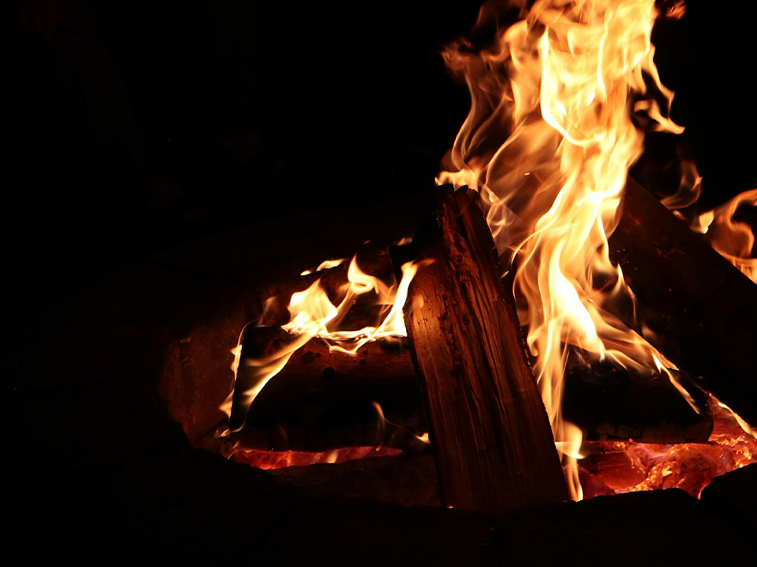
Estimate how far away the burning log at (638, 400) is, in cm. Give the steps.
Opposite edges: (563, 388), (713, 425)
Physical span ≈ 36.0 cm
Apparent span = √((713 − 563)² + (425 − 388)²) = 154 px
Focal length ≈ 870 px
Depth = focal length × physical span / apparent span = 870 × 36.0 / 154 = 203.4 cm
